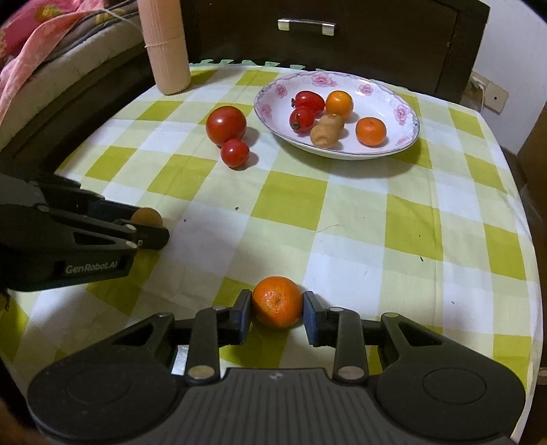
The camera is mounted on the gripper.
Input: How far into the scene is pixel (x=102, y=200), counting from the camera? Round it.
Output: 16 cm
Input: How far into the scene is pixel (x=390, y=131), counting from the camera? Round it.
Output: 25 cm
Input: How far into the scene is pixel (x=451, y=290), counting from the camera? Round it.
Output: 17 cm
Input: How far into the scene is pixel (x=347, y=154), counting from the camera? Round it.
Output: 20 cm
Input: How far into the scene is pixel (x=67, y=310), counting from the camera? Round it.
Output: 16 cm
Input: How far into the scene is pixel (x=320, y=331), counting from the camera? Round it.
Output: 10 cm
Input: I need to know: is pixel (x=444, y=193) over 49 cm from the camera?
Output: No
